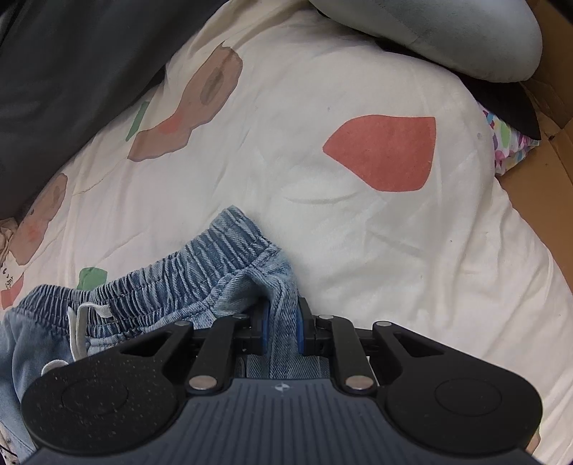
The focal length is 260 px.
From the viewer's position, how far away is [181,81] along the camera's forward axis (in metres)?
0.181

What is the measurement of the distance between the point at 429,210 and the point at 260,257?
0.097 m

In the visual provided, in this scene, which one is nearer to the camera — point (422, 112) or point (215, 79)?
point (422, 112)

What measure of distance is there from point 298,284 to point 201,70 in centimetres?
17.7

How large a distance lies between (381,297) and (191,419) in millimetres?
122

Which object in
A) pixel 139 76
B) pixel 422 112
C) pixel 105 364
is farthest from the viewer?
pixel 139 76

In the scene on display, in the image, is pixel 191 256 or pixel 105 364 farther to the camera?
pixel 191 256

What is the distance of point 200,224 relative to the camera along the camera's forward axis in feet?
0.554

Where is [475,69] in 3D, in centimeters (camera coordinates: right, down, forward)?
(13.3, -11.8, 11.8)

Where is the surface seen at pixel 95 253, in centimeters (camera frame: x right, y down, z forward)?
(-16.4, 1.1, 19.2)

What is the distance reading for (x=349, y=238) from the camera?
14.1 cm

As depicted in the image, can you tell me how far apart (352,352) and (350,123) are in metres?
0.118

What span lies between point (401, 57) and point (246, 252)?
0.505ft

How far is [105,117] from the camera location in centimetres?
23.3

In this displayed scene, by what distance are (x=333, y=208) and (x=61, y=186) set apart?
334 mm

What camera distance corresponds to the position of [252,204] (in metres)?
0.156

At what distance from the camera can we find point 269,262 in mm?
136

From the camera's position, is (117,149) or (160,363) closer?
(160,363)

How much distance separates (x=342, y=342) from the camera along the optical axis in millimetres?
77

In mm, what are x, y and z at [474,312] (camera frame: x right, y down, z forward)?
(121, 45, 133)

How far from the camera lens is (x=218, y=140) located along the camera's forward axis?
16.5 cm

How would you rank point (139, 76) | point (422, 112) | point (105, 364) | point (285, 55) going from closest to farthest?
point (105, 364) → point (422, 112) → point (285, 55) → point (139, 76)

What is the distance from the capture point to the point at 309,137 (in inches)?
5.60
